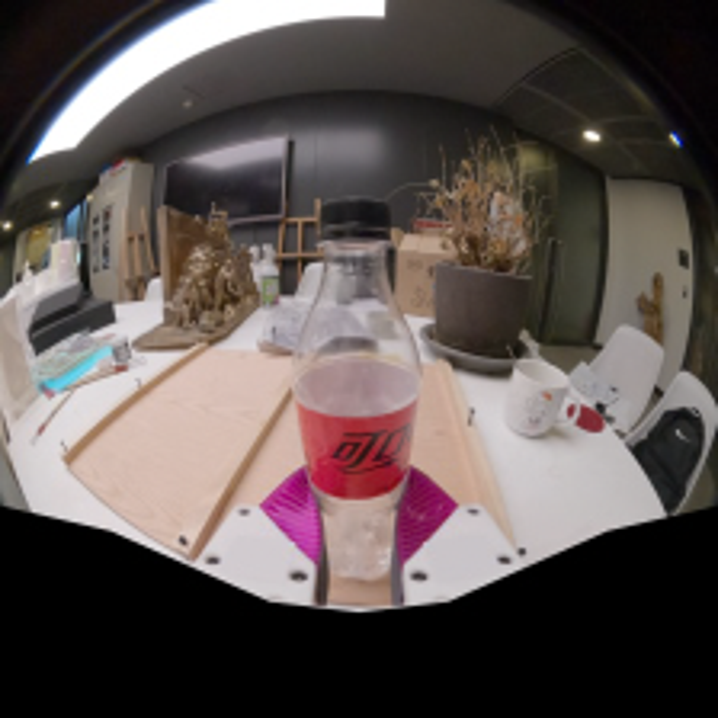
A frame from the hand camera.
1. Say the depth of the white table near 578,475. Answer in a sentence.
The depth of the white table near 578,475 is 25.1 cm.
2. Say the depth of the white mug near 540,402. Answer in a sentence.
The depth of the white mug near 540,402 is 30.7 cm.
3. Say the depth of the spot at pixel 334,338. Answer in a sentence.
The depth of the spot at pixel 334,338 is 8.7 cm.
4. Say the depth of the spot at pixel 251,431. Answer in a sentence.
The depth of the spot at pixel 251,431 is 32.0 cm.
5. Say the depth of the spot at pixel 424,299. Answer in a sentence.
The depth of the spot at pixel 424,299 is 87.8 cm.
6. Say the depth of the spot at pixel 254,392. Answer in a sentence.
The depth of the spot at pixel 254,392 is 43.1 cm.
